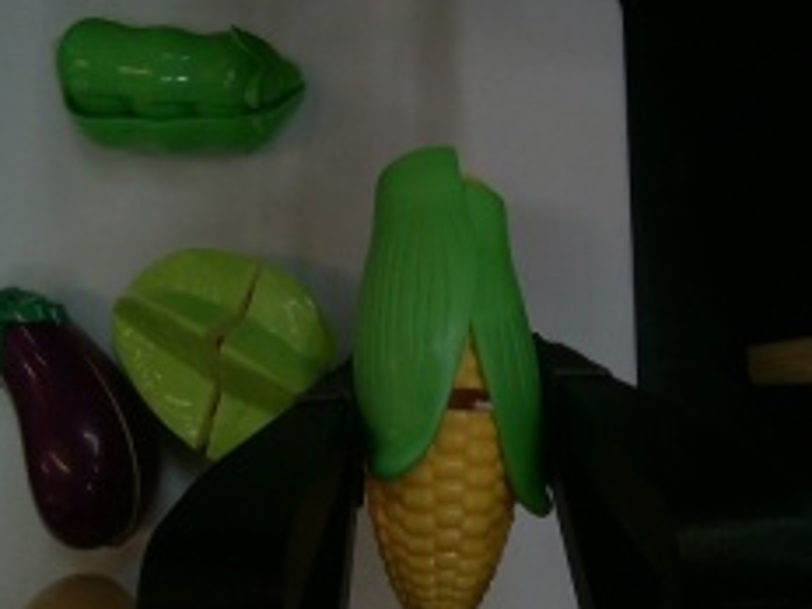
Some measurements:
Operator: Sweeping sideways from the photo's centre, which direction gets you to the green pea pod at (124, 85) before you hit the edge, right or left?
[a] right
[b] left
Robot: b
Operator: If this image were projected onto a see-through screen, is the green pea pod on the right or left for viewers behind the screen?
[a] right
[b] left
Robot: a
